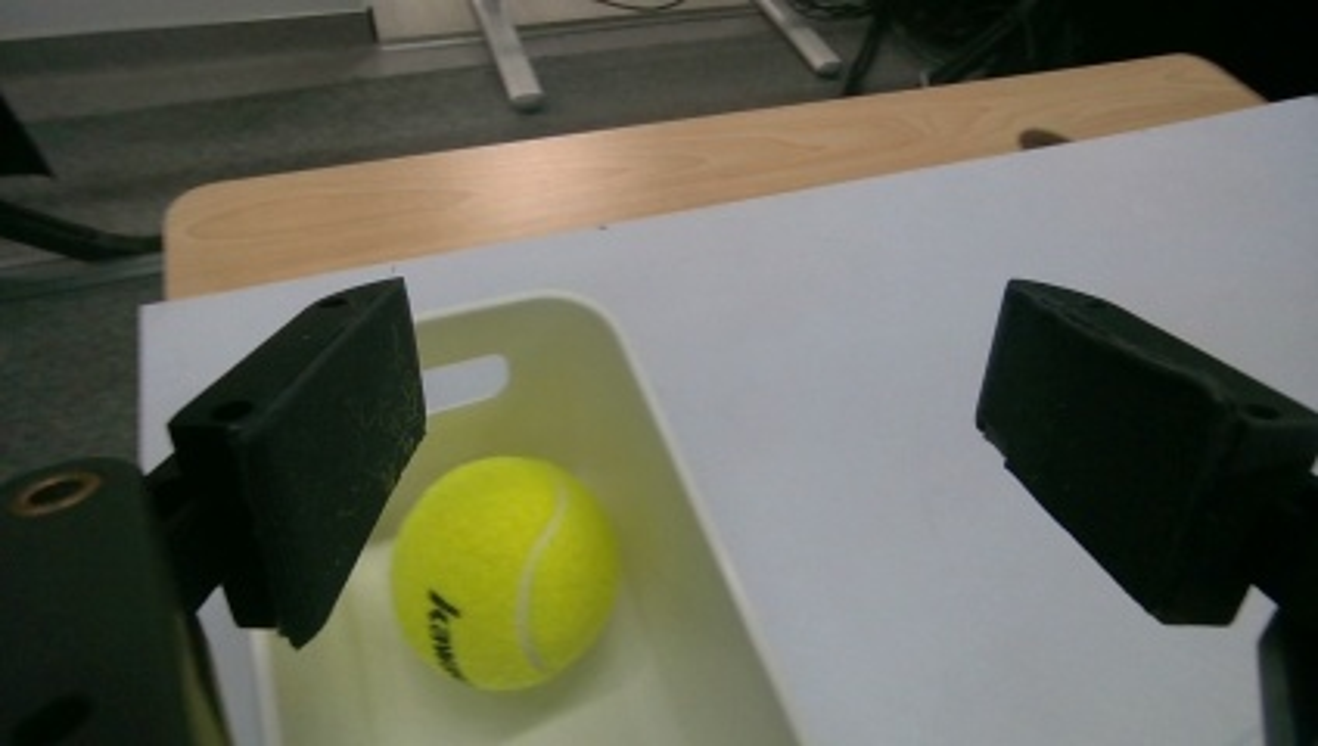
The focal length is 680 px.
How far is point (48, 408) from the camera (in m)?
0.94
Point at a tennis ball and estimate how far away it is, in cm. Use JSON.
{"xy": [505, 551], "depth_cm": 17.6}
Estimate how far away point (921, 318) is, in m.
0.33
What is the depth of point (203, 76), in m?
1.37
